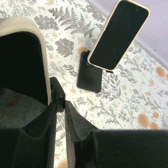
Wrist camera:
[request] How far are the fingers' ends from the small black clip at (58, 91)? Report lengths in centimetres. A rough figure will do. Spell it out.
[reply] two centimetres
